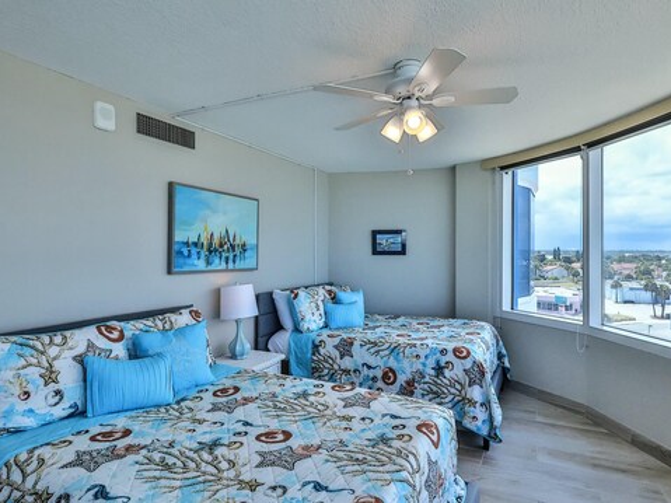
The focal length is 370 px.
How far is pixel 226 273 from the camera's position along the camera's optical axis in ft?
11.1

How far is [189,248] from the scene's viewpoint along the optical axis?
2999 mm

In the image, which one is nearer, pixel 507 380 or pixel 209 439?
pixel 209 439

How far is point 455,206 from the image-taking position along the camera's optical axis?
14.6 ft

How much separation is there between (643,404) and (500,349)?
121 centimetres

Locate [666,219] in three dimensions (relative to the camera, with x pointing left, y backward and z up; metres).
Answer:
(-2.44, -2.68, 0.24)

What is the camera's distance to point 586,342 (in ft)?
11.0

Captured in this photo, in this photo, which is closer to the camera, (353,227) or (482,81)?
(482,81)

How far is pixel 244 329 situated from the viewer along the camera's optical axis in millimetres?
3560

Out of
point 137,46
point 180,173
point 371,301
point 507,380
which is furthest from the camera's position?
point 371,301

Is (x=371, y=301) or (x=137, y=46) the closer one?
(x=137, y=46)

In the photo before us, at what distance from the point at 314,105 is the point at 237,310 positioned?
1.70 meters

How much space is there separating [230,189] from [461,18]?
2391mm

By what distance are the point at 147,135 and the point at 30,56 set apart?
740mm

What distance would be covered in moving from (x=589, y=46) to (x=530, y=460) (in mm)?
2642

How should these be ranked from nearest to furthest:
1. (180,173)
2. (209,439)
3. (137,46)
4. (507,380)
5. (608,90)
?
(209,439) < (137,46) < (608,90) < (180,173) < (507,380)

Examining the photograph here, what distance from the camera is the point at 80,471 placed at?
1.37 m

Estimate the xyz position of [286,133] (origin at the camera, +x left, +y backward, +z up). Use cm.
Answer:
(43, -331, 103)

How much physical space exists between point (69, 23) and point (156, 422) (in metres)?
1.86

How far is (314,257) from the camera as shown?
4765 mm

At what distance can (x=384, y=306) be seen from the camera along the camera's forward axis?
488cm

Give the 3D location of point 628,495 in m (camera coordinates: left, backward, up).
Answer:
(-1.79, -2.23, -1.48)

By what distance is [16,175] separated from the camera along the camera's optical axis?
2057mm
